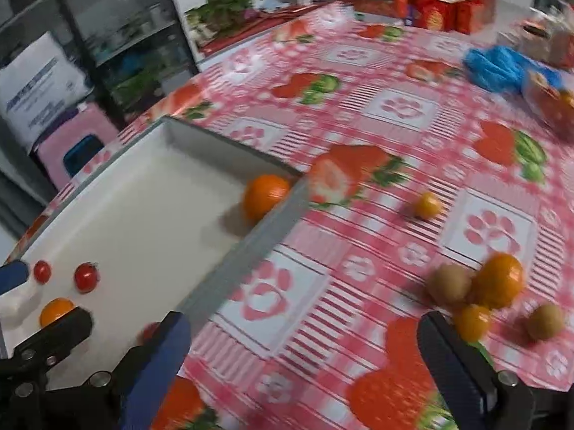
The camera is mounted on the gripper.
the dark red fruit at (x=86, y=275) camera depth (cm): 20.4
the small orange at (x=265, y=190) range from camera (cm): 20.4
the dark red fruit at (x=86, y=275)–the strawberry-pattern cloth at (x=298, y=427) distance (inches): 7.9
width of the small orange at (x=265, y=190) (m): 0.035
